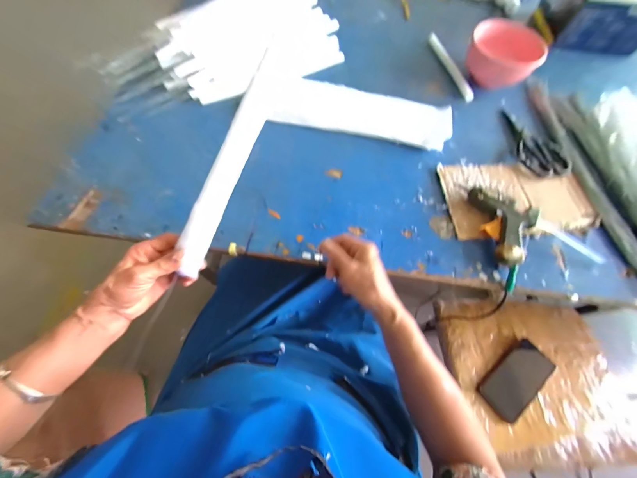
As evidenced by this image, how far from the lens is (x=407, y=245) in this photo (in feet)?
1.447

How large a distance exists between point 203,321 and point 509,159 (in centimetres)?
65.4

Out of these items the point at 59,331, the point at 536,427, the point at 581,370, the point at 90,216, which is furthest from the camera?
the point at 581,370

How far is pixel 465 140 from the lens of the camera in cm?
54.2

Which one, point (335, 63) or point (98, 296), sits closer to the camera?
point (98, 296)

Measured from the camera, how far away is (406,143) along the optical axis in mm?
521

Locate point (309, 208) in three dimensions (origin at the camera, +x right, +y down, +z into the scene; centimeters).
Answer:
(-1.6, -5.2, 46.0)

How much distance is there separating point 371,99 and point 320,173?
7.97 inches

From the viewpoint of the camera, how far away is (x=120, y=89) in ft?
1.703

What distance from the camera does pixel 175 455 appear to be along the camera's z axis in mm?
192

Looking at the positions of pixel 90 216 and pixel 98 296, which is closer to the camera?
pixel 98 296

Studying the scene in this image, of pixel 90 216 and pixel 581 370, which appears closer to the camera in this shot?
pixel 90 216

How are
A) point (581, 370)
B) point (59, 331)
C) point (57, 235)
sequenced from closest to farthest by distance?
point (59, 331), point (581, 370), point (57, 235)

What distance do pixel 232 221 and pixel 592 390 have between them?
0.758 meters

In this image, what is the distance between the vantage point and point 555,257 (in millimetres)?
442

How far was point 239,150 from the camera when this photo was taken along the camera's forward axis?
33.1 cm

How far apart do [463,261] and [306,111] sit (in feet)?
1.272

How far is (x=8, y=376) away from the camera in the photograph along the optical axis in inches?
10.22

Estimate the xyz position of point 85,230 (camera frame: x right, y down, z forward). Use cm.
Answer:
(-36.1, -1.4, 42.0)

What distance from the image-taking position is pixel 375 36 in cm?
66.2

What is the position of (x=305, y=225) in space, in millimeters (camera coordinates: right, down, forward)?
(-21, -21, 443)

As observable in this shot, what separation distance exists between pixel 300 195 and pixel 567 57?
0.774 m

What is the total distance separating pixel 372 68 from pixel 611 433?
2.834 feet
